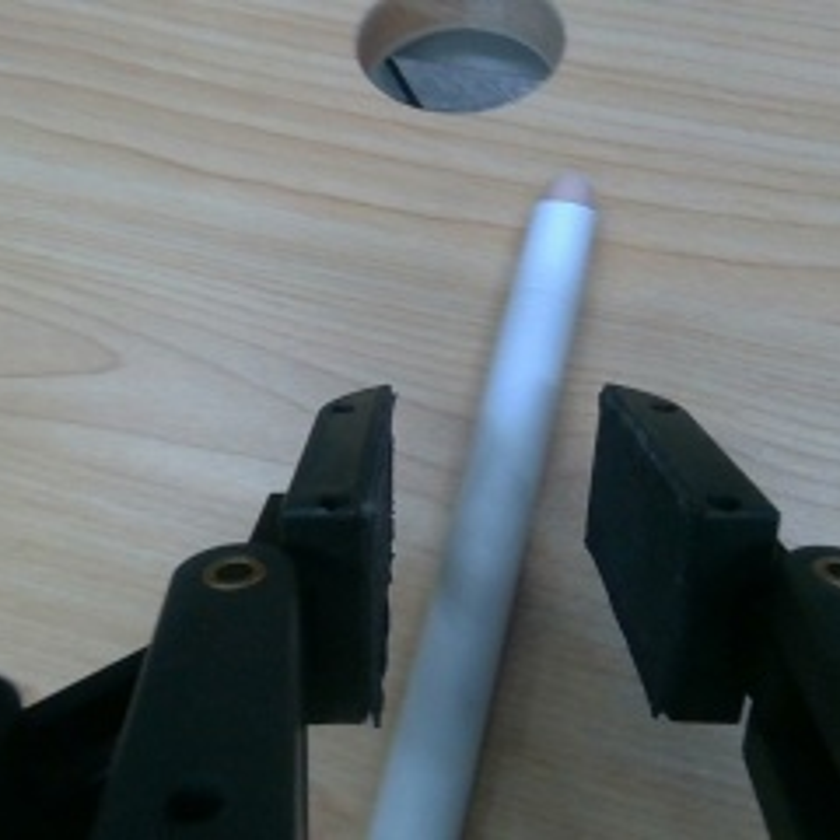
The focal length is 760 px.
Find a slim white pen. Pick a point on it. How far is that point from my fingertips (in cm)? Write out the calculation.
Where the fingertips would meet: pixel (479, 463), depth ≈ 11.2 cm
Slim white pen: pixel (453, 673), depth ≈ 11.1 cm
Forward = object depth - fingertip depth = 11.1 - 11.2 = -0.1 cm
Right of the fingertips ≈ -0.4 cm
Down from the fingertips ≈ 3.1 cm
Distance = sqrt(forward^2 + right^2 + down^2) = sqrt((-0.1)^2 + (-0.4)^2 + 3.1^2) = 3.1 cm
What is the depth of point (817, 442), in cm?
13.4
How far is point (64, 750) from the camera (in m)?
0.06
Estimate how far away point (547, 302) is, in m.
0.14
